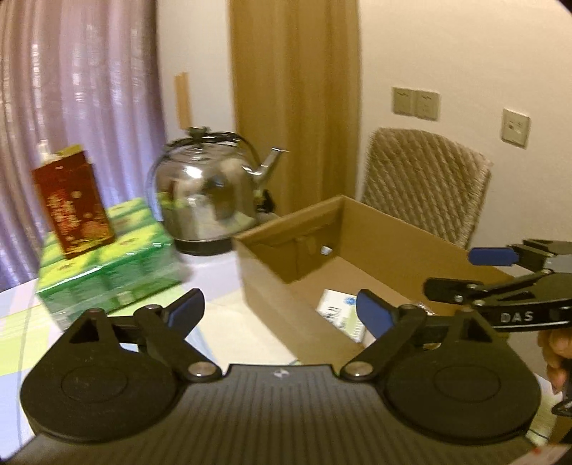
How far away from the viewer does point [173, 169] sit? -> Roughly 19.0 inches.
Camera-to-point [71, 222] range? -> Roughly 13.1 inches.
Checking: how far is point [175, 84] from my camera right now? -> Close to 32.8 inches.
